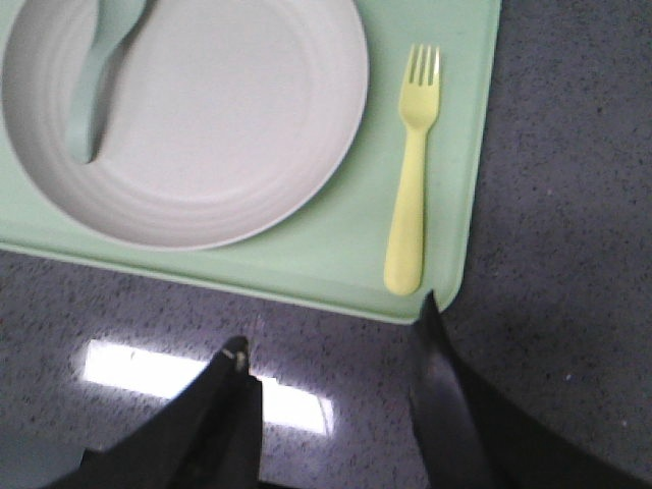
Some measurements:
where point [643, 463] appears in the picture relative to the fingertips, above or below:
Below
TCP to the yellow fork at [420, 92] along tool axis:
23.6cm
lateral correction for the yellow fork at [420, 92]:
Right
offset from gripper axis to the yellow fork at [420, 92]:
5.8cm right / 4.2cm up
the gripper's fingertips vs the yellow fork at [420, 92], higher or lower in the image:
Lower
